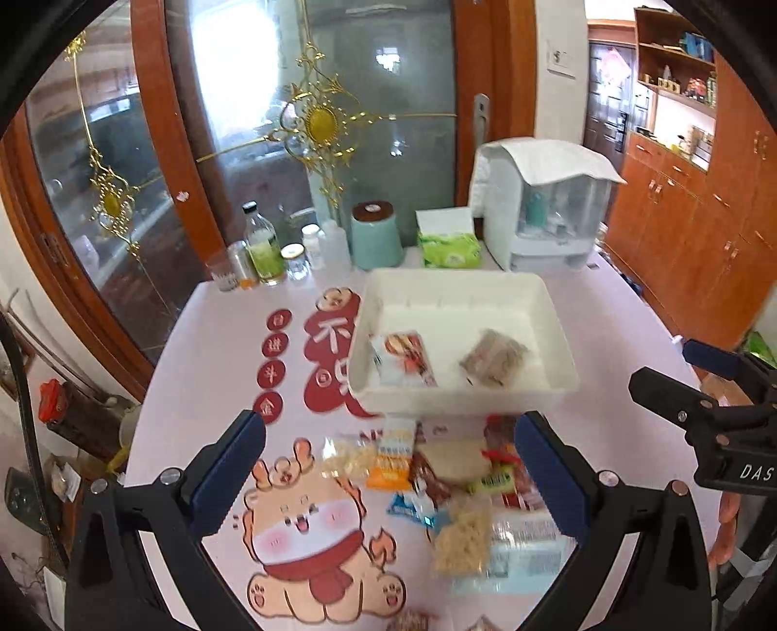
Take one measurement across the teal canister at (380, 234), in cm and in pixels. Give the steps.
Real size ≈ 9.7 cm
Endpoints: (351, 238), (398, 232)
Size in pixels = sqrt((398 - 351)^2 + (238 - 232)^2) = 47 px
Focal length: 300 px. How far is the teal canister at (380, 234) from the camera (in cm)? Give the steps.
Distance = focal length * real size / size in pixels = 300 * 9.7 / 47 = 61.9 cm
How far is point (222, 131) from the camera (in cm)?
45.4
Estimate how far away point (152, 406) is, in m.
0.434
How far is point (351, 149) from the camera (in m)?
0.542
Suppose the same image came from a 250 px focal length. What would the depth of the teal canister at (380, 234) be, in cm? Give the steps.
Distance = focal length * real size / size in pixels = 250 * 9.7 / 47 = 51.6 cm
